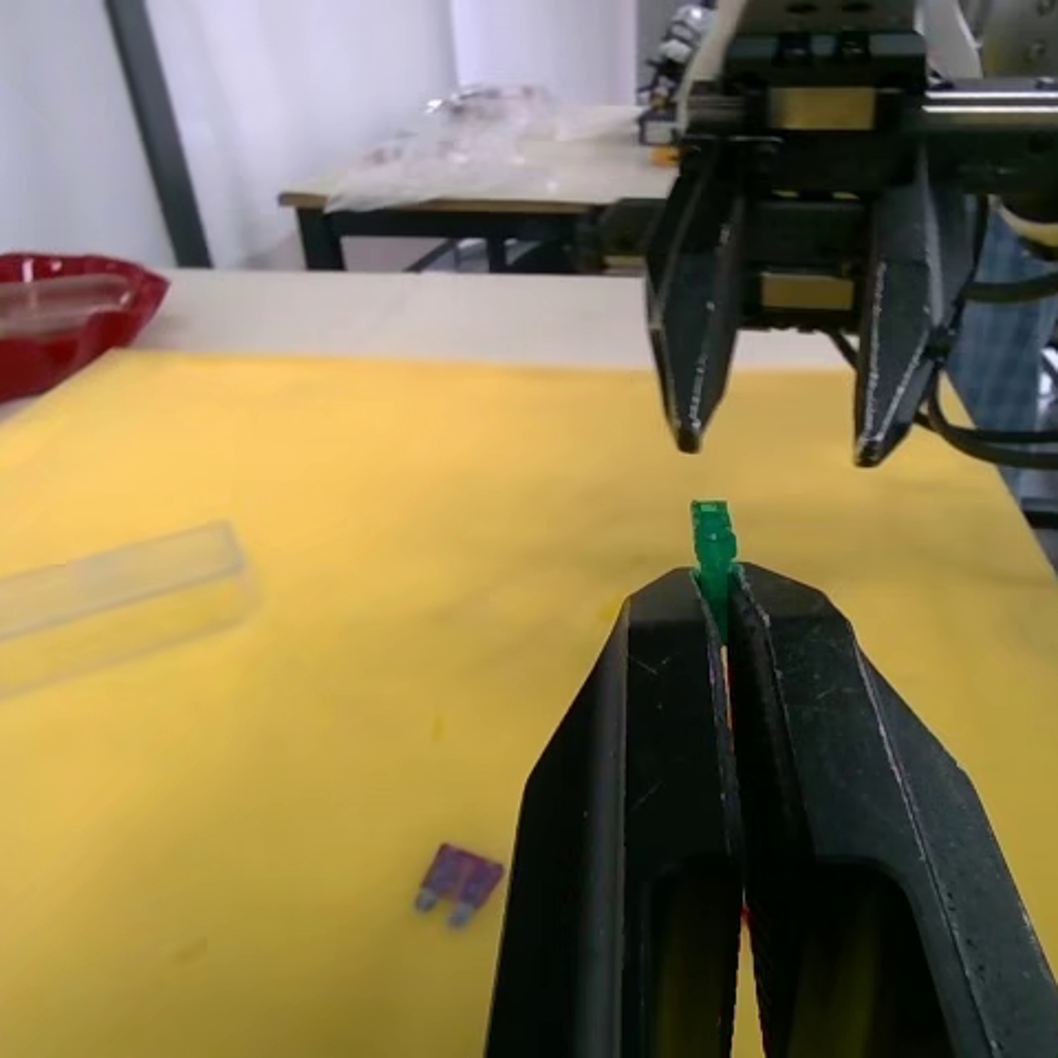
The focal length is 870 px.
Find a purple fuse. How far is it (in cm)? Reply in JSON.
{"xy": [452, 876], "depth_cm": 21.6}
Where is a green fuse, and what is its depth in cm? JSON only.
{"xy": [713, 538], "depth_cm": 10.0}
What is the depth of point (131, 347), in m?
0.622
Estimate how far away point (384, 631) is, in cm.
30.6
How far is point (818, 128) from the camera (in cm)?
16.5
